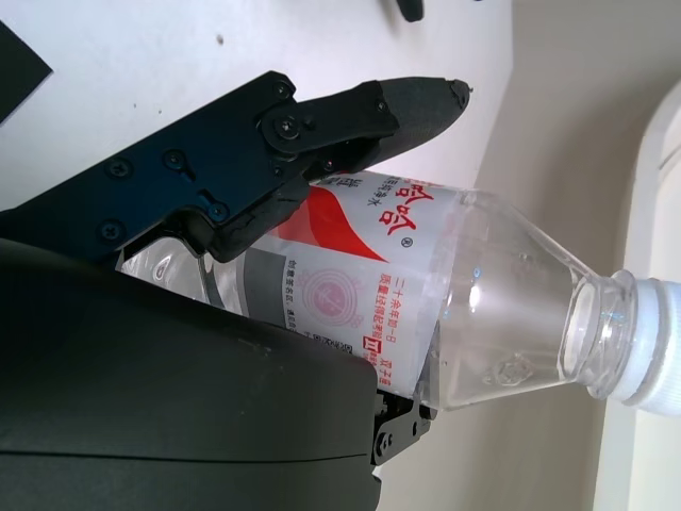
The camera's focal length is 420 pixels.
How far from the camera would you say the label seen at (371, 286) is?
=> approx. 94 millimeters
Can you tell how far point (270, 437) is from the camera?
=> approx. 70 millimeters
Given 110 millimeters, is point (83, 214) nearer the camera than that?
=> yes
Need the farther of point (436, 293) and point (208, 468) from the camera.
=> point (436, 293)
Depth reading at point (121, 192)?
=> approx. 67 millimeters
